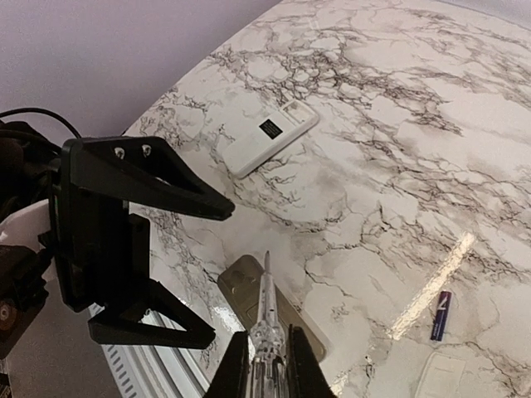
For this photo, is the remote at (294, 119) or the dark blue battery at (443, 306) closer to the camera?
Answer:
the dark blue battery
Roughly how long would you say the remote at (294, 119) is?
Answer:
0.133 meters
